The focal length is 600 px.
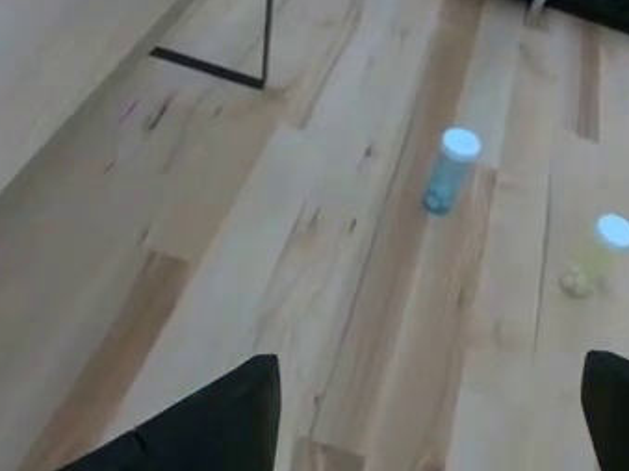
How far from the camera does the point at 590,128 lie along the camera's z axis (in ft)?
1.76

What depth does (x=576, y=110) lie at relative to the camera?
552 millimetres

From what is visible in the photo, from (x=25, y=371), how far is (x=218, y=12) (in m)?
0.37

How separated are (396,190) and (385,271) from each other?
0.257 feet

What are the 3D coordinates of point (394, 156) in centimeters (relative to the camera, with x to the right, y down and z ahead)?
(6.4, -6.2, 47.5)

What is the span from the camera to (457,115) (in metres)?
0.52

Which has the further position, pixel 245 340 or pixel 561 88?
pixel 561 88

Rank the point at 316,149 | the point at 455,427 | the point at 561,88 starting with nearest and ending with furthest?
the point at 455,427 < the point at 316,149 < the point at 561,88

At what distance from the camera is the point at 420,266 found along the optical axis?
0.41 meters

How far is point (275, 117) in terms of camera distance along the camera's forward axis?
484mm

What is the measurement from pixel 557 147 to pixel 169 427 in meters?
0.51

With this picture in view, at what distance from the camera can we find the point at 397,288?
1.292 ft

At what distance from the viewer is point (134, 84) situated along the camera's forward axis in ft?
1.59

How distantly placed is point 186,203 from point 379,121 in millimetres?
178

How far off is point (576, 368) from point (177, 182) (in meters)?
0.29

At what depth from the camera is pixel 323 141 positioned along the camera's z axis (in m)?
0.47

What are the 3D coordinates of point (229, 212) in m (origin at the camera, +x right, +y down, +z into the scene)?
(-0.056, -0.015, 0.417)

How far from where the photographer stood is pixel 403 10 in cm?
61.7

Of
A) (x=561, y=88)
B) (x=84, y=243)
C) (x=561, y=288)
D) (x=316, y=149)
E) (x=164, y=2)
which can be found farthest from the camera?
(x=561, y=88)

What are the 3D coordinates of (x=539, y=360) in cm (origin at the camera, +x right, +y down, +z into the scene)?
(14.6, 8.1, 37.2)

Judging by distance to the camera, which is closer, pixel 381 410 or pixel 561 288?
pixel 381 410

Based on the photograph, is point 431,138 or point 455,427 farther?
point 431,138

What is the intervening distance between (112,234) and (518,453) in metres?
0.28
